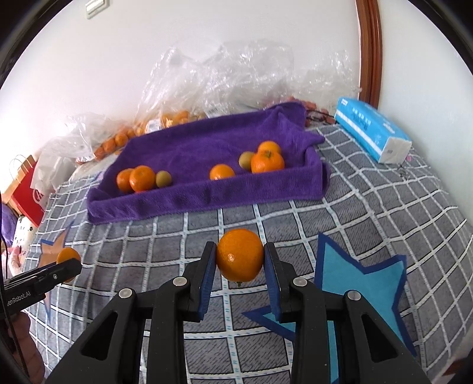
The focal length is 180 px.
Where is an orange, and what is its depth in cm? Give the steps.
Location: (240, 255)
Edges: (240, 228), (240, 282)
Apparent span = 282 − 228 = 54 px
Actual span ≈ 3.4 cm
Distance = focal length × actual span / apparent span = 180 × 3.4 / 54 = 11.3 cm
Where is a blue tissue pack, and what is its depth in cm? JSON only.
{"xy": [378, 135], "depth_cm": 21.5}
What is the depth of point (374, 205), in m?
0.18
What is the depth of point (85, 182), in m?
0.32
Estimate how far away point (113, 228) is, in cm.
21.2
